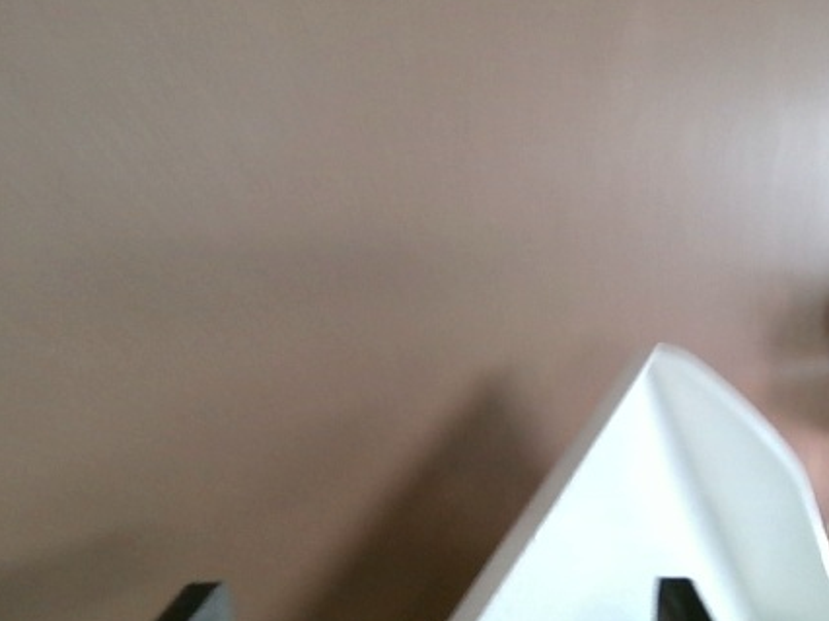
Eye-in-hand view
left/right distance from the fingertips to the spot @ (682, 481)
Report lengths in inches. No need to be exact.
right 5 in

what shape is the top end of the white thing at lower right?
Pointed corner with a curved edge

how far till the fingertips are even with the spot @ (682, 481)
Report lengths in inches. No need to be exact.
10 in

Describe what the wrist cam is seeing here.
A blurry close view of a plain brownish surface fills most of the frame, with a soft glare at the upper right. A white object with a raised, curved edge sticks in from the lower right and has a dark shadow to its left. Two dark tips, probably the gripper's fingers, show at the bottom edge.

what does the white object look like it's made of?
It looks like smooth plastic or something similar, though the blur makes it hard to be sure.

